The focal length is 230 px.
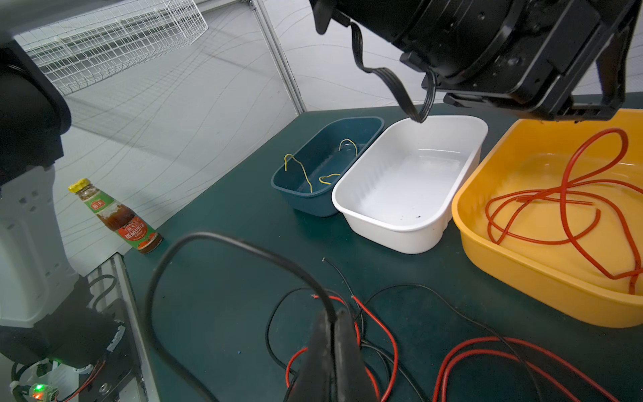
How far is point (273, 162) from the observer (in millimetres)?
671

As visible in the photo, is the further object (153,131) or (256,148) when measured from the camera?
(256,148)

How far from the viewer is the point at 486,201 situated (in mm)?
296

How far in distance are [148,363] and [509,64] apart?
19.83 inches

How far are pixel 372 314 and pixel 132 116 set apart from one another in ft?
2.347

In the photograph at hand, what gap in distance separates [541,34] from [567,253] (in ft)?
0.734

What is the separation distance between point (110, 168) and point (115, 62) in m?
0.236

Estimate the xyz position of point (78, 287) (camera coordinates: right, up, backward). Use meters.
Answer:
(-0.318, -0.110, -0.282)

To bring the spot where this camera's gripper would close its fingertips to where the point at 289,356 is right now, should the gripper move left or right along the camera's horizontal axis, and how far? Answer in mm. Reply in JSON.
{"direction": "left", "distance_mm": 48}

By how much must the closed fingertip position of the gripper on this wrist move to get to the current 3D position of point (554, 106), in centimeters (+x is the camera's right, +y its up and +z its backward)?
(12.2, 9.5, -2.8)

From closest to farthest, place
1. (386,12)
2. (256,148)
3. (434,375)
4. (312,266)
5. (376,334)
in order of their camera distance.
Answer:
(386,12), (434,375), (376,334), (312,266), (256,148)

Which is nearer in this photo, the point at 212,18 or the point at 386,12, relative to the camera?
the point at 386,12

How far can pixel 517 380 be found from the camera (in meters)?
0.183

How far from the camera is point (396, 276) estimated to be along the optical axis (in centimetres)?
28.2

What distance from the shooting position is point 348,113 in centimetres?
74.9

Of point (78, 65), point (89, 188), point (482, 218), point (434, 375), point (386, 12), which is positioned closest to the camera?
point (386, 12)

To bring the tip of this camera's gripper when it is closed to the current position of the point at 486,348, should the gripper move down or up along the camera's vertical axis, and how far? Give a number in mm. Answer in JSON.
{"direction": "down", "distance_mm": 80}

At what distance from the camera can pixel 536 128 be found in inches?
12.35

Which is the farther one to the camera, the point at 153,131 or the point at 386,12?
the point at 153,131

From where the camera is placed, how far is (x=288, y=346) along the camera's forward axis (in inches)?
10.48

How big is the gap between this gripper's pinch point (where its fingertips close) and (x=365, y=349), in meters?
0.179

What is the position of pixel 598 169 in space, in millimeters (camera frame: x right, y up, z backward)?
(329, 28, -278)

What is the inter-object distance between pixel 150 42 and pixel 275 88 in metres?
0.380

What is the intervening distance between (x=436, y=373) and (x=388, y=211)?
20.3 cm

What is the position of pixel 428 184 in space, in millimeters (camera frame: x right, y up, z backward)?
(159, 15, -376)

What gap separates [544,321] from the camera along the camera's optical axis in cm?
20.3

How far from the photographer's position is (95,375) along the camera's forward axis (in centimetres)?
32.0
